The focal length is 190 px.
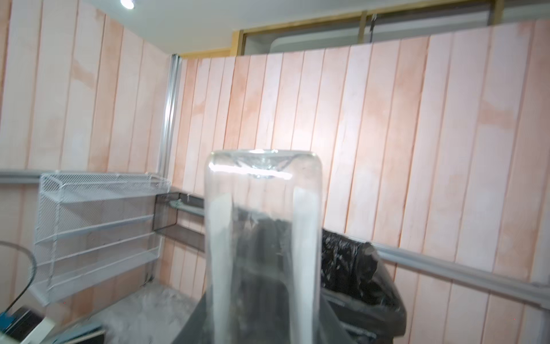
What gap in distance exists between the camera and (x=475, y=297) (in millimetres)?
467

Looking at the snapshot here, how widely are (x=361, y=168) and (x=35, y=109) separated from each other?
953mm

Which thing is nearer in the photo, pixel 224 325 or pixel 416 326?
pixel 224 325

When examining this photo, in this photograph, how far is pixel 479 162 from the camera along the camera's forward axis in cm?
47.1

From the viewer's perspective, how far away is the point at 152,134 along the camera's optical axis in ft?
2.76

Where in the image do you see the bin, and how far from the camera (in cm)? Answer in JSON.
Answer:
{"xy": [357, 268], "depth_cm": 45.0}

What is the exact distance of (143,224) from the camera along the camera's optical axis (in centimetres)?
72.9

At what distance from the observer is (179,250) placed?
2.780ft

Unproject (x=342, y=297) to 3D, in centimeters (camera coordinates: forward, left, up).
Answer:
(26.4, -11.3, -16.6)

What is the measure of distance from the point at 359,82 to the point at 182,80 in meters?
0.73

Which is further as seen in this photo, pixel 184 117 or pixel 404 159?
pixel 184 117

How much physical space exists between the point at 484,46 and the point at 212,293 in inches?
30.51

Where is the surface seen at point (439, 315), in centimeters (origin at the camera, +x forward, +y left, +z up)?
(49.3, -46.2, -35.3)

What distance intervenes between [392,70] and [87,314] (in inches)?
47.33

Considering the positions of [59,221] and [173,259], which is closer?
[59,221]

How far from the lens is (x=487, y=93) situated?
0.47 meters

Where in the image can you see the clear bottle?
[261,238]

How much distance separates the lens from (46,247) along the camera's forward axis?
20.74 inches

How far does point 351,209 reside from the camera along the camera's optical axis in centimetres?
59.1
